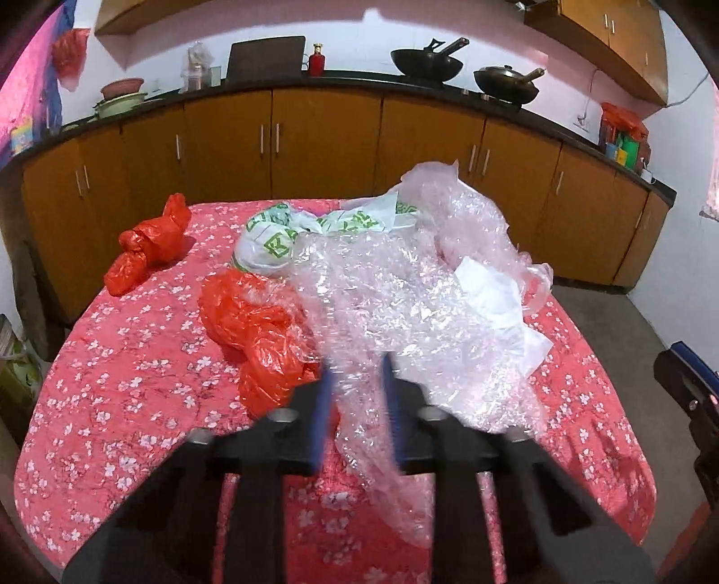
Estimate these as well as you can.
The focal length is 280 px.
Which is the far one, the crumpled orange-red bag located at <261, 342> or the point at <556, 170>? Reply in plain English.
Looks like the point at <556, 170>.

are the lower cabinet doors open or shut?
shut

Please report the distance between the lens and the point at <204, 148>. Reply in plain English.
Around 83.6 cm.

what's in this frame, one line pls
A gripper faces a table with a red floral cloth, covered in crumpled plastic bags and clear plastic wrap, in a kitchen.

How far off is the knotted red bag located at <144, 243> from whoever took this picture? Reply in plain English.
22.7 cm from the camera.

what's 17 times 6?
102

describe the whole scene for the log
It's a kitchen with wooden cabinets and a dark countertop curving around the back, with two woks sitting on it. In front is a table with a flowered red cover, piled with red bags, a white bag with green print and clear plastic. Dark gripper fingers reach in from the bottom of the view.

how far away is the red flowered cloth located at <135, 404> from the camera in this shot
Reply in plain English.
Close to 13.4 cm.

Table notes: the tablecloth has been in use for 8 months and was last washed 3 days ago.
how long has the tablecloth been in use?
8 months

